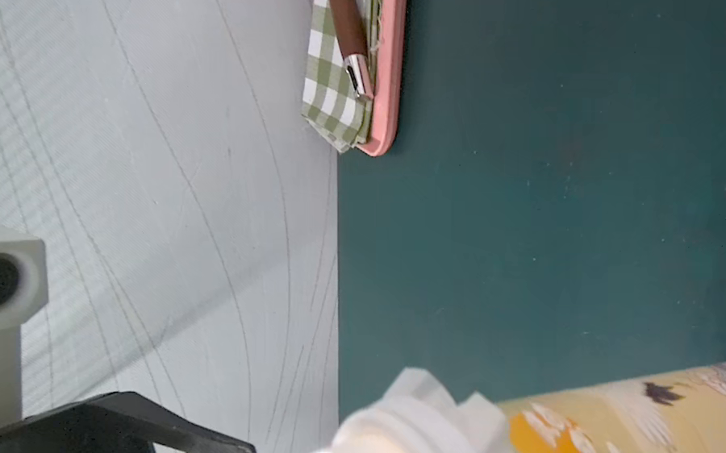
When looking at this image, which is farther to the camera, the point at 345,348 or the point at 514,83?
the point at 345,348

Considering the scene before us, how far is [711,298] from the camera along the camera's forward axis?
0.21 meters

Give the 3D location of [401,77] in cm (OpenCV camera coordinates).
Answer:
(3.9, -12.0, 50.8)

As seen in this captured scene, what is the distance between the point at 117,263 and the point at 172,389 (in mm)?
153

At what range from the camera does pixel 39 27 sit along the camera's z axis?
2.084ft

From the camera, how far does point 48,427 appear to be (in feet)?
0.82

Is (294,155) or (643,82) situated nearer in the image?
(643,82)

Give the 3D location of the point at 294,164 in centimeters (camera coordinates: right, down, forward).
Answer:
(-7.2, -6.5, 71.1)

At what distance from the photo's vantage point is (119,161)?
667 mm

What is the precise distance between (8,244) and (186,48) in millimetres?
470

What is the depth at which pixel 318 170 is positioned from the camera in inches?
28.23

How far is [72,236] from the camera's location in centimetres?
66.5

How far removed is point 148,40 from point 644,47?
1.746 ft

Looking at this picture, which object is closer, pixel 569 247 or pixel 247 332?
pixel 569 247

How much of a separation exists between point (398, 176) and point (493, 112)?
6.07 inches

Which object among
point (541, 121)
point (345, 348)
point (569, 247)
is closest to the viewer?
point (569, 247)

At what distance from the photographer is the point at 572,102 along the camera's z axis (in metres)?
0.30

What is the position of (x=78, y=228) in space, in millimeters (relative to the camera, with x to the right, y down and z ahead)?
(-279, 9, 666)

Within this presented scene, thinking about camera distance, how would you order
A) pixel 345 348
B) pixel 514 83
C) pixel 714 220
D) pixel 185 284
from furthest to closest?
pixel 185 284
pixel 345 348
pixel 514 83
pixel 714 220

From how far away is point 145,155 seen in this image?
0.67 m

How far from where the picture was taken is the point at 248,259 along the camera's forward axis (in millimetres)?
713

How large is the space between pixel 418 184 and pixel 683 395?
0.36 meters

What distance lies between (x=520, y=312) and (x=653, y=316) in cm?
10.9
